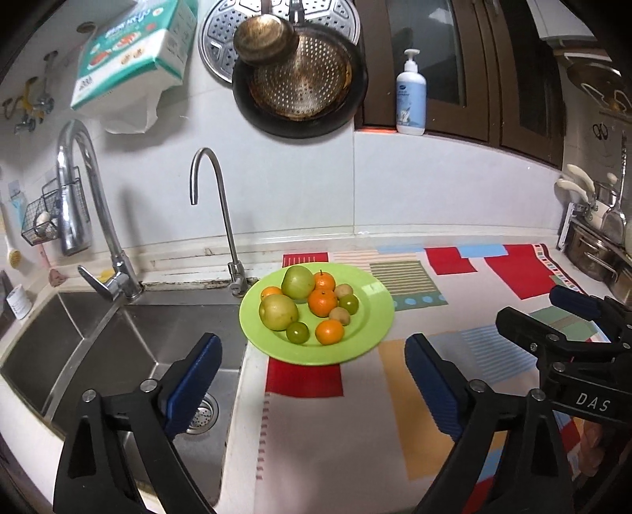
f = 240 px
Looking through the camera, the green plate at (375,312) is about 325 mm away.
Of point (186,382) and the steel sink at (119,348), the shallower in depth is point (186,382).
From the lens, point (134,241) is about 470 mm away.
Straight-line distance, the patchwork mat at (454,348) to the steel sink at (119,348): 532 mm.
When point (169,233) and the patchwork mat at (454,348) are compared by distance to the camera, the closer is the patchwork mat at (454,348).
